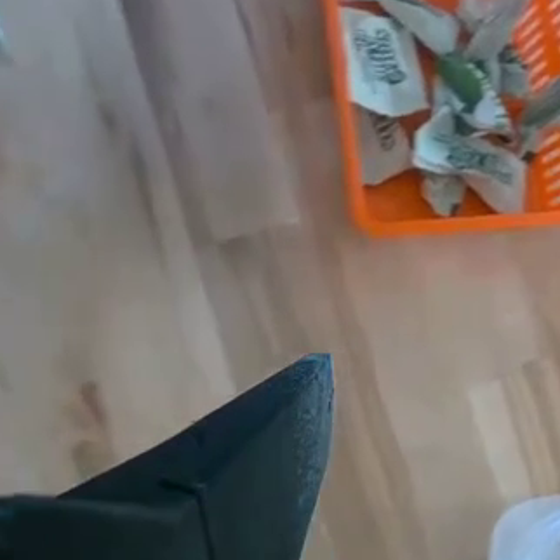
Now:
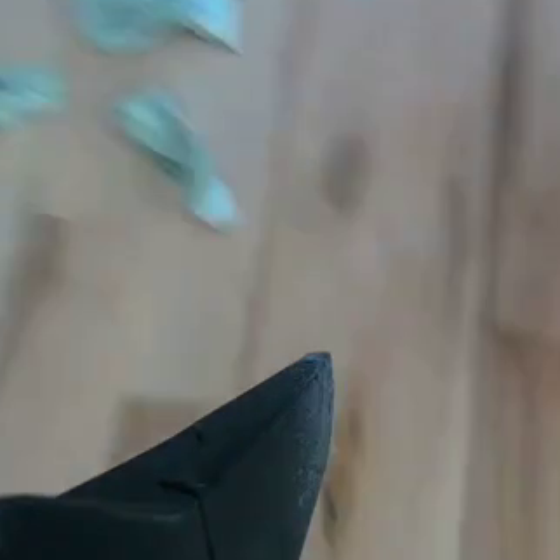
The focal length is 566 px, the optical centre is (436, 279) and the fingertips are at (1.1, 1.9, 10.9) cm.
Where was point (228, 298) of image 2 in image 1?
out of view
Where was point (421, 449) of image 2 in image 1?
[177, 392]
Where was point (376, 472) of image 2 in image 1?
[135, 434]
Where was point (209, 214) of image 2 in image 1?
out of view
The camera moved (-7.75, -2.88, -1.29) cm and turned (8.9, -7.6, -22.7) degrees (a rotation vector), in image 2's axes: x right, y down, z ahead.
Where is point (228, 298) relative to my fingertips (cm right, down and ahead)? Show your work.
Match in image 1: out of view, so can't triangulate
Depth ≈ 21.9 cm
Right of the camera = (x − centre x) × depth / focal length = (228 − 436) × 21.9 / 566 = -8.0 cm
Down from the camera = (y − centre y) × depth / focal length = (298 − 279) × 21.9 / 566 = 0.7 cm
Offset = (right, down, depth) − fingertips = (-8.0, 0.7, 21.9) − (1.1, 1.9, 10.9) = (-9.1, -1.2, 11.0) cm
If I closed now, would that point be between the fingertips? no
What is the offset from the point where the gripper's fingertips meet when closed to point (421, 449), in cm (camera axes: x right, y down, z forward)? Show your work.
Match in image 1: (177, 392)
Lens distortion: small
With the camera's turn undone = (177, 392) rotated by (-8.9, 7.6, 22.7) degrees = (216, 382)
Disparity in x = 216 − 421 = -205 px
Pixels from centre = 216 − 436 = -220 px
Depth = (focal length × move right − pixels from centre × move ahead) / disparity = (566 × (-7.75) − (-220) × (-1.29)) / (-205) = (-4386.5 − 283.8) / (-205) = -4670.3 / (-205) = 22.8 cm
Right of the camera = (x − centre x) × depth / focal length = (421 − 436) × 22.8 / 566 = -0.6 cm
Down from the camera = (y − centre y) × depth / focal length = (449 − 279) × 22.8 / 566 = 6.8 cm
Offset = (right, down, depth) − fingertips = (-0.6, 6.8, 22.8) − (1.1, 1.9, 10.9) = (-1.7, 4.9, 11.9) cm
If I closed now, would that point be between the fingertips? no
